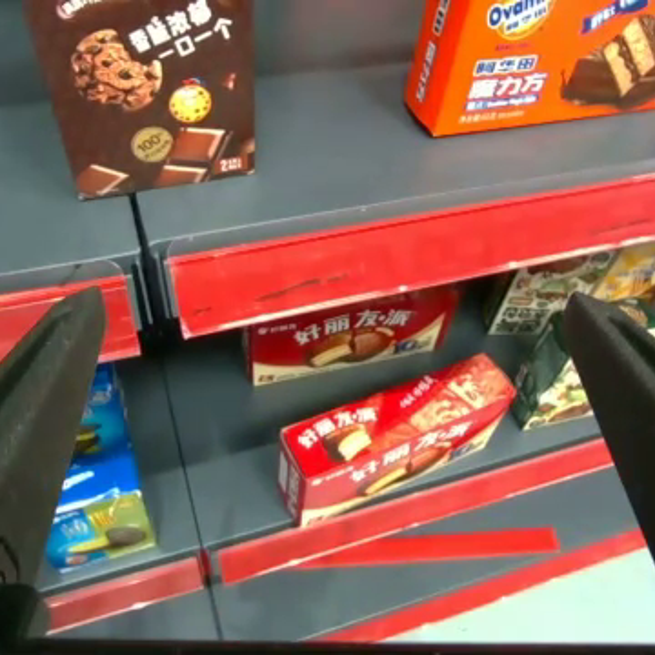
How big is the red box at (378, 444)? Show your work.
Physical size ≈ 25.5 cm
Edges: (279, 482), (513, 395)
Size in pixels = √((513 − 279)² + (482 − 395)²) = 250 px
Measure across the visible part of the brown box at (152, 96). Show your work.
Physical size ≈ 8.2 cm
Edges: (53, 99), (253, 94)
Size in pixels = √((253 − 53)² + (99 − 94)²) = 200 px
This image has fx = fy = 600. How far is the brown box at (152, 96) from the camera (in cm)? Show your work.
Depth = focal length × physical size / size in pixels = 600 × 8.2 / 200 = 24.6 cm
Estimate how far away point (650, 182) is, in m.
0.32
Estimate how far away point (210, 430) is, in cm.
65.8
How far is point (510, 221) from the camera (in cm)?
30.0
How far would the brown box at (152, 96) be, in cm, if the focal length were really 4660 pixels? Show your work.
Depth = focal length × physical size / size in pixels = 4660 × 8.2 / 200 = 191.1 cm
